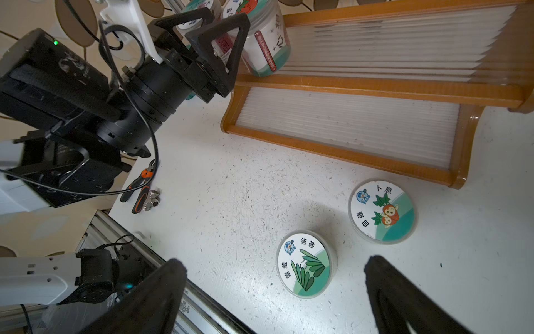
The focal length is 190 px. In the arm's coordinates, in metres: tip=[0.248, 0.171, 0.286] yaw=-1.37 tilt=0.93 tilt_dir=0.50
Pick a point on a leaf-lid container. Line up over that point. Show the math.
Leaf-lid container: pixel (304, 264)
Where the gripper would land: (324, 257)
Offset right in the image ≈ -0.028 m
Offset up in the image ≈ -0.010 m
Image right, in the arm's axes = (cos(yaw), sin(yaw)) = (cos(-1.37), sin(-1.37)) = (0.199, -0.980)
Image up, in the arm's axes = (-sin(yaw), cos(yaw)) = (0.980, 0.199)
Move = offset right · image right + offset up · image up = -0.028 · (0.199, -0.980) + (-0.010) · (0.980, 0.199) = (-0.015, 0.025) m
Goal = tip + move = (0.248, 0.171) + (-0.015, 0.025) = (0.233, 0.196) m
Length of the move = √((-0.015)² + 0.025²) = 0.029 m
Lined up already (within 0.02 m)? 0.029 ≥ 0.02, so no
